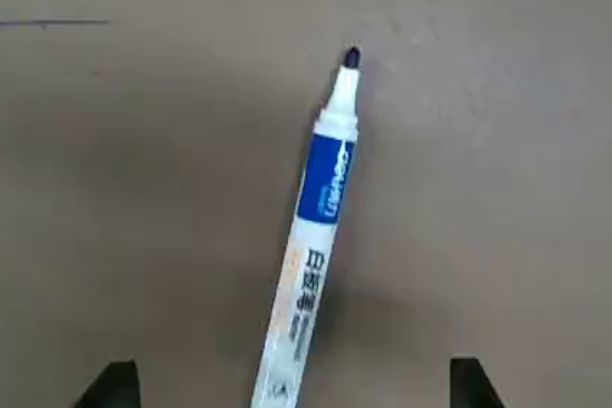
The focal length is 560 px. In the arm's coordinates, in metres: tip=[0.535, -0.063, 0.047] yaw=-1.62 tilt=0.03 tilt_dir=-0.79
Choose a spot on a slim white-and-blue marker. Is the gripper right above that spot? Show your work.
Slim white-and-blue marker: pixel (304, 255)
Where the gripper would land: (303, 325)
Error right in the image: about 0.001 m
Error up in the image: about 0.023 m
Image right, in the arm's axes = (cos(yaw), sin(yaw)) = (cos(-1.62), sin(-1.62)) = (-0.049, -0.999)
Image up, in the arm's axes = (-sin(yaw), cos(yaw)) = (0.999, -0.049)
Move = error right * image right + error up * image up = 0.001 * (-0.049, -0.999) + 0.023 * (0.999, -0.049) = (0.023, -0.002) m
New position = tip + move = (0.535, -0.063) + (0.023, -0.002) = (0.558, -0.065) m
Length of the move = sqrt(0.023^2 + (-0.002)^2) = 0.023 m
Lined up (within 0.02 m)? 0.023 >= 0.02, so no
